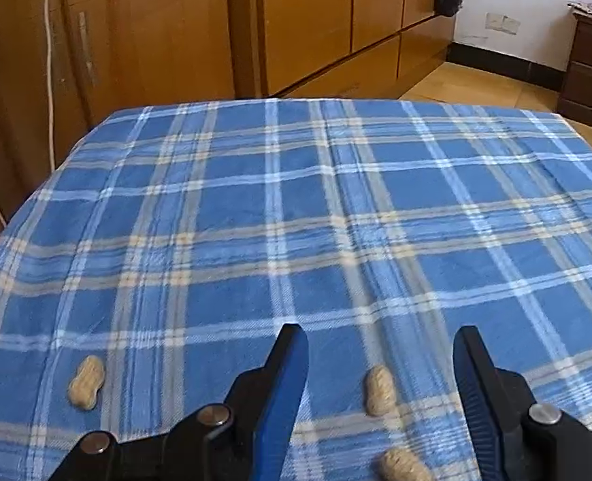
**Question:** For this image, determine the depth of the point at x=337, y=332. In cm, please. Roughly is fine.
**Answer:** Close to 23cm.

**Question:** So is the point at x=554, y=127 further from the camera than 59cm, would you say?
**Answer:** no

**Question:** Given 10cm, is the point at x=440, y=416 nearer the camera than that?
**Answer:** no

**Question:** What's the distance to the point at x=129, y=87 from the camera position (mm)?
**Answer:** I'd say 744mm.

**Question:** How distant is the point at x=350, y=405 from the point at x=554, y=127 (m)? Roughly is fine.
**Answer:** About 0.41m, straight-line.

